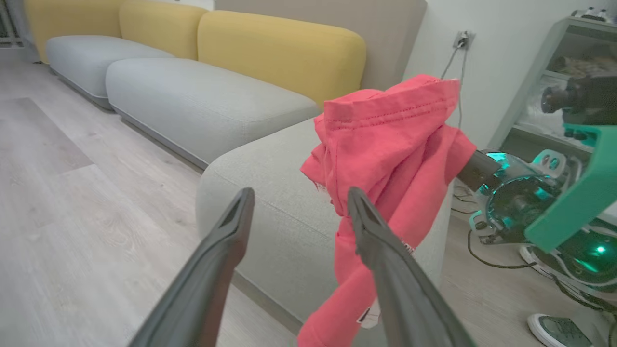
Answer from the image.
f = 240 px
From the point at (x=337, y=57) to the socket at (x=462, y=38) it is 71 cm.
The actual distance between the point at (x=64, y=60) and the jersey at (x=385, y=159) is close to 240 cm.
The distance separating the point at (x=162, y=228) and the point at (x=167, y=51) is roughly 169 cm.
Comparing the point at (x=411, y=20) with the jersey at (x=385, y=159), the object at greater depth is the point at (x=411, y=20).
